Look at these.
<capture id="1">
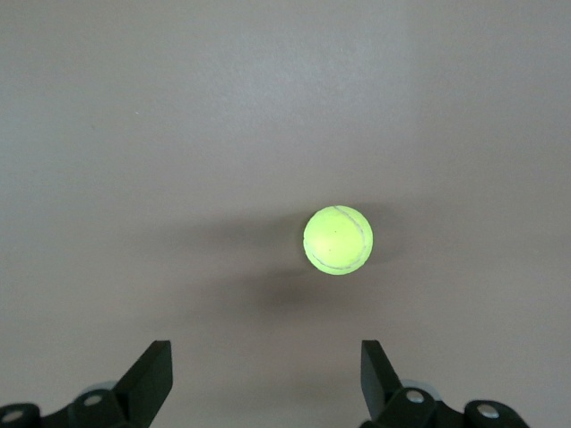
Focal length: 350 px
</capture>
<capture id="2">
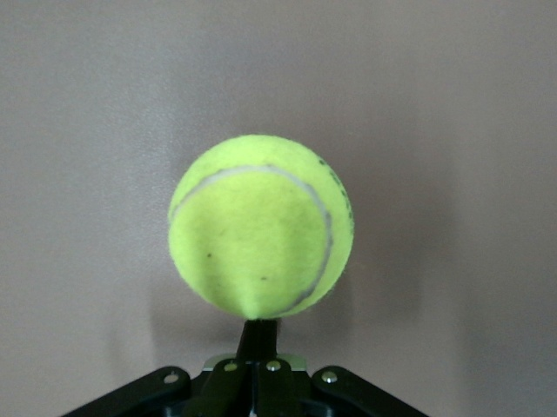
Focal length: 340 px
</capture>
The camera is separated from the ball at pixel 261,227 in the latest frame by 3.9in.
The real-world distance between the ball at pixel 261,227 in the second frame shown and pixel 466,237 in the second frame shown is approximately 4.5in.
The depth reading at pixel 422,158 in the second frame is 6.2in.
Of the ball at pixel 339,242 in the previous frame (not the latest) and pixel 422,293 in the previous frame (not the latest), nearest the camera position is the ball at pixel 339,242 in the previous frame (not the latest).
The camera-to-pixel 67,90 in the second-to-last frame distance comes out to 13.4in.
